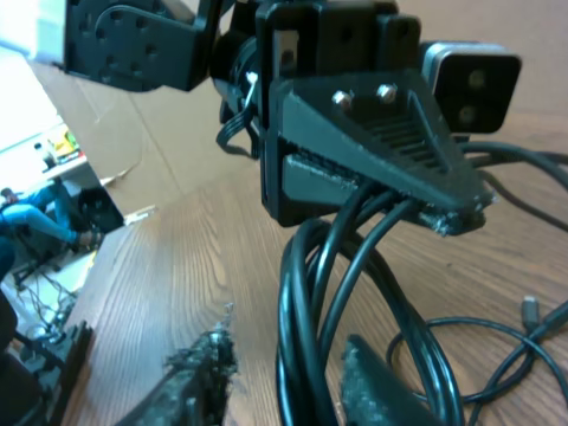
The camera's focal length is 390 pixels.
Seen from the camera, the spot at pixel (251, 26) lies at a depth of 236 mm.
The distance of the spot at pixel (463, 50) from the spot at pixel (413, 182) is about 101 mm.
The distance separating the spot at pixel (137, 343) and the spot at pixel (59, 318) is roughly 2334 mm.
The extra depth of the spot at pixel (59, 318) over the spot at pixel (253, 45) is 2187 mm.
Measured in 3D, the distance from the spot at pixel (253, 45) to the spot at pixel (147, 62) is 62 mm.
